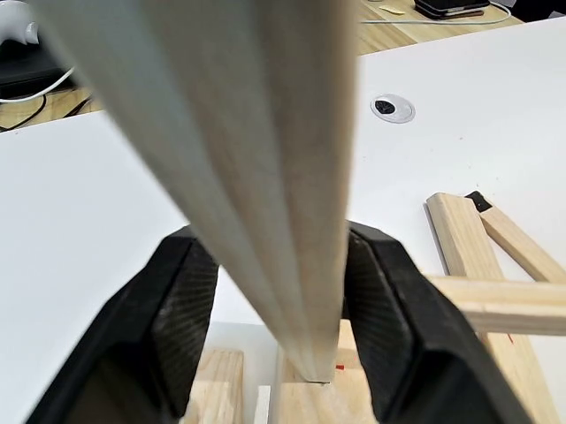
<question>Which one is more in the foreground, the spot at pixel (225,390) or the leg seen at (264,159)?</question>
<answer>It looks like the leg seen at (264,159) is nearer.</answer>
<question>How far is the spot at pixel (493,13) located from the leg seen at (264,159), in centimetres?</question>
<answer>About 78.4 centimetres apart.</answer>
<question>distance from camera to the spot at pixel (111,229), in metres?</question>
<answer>0.246 metres, roughly.</answer>
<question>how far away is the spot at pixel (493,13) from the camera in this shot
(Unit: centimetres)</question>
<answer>Close to 54.3 centimetres.</answer>
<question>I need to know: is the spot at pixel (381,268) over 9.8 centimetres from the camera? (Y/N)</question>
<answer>N.</answer>
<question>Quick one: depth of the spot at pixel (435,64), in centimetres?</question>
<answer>I'd say 41.7 centimetres.</answer>
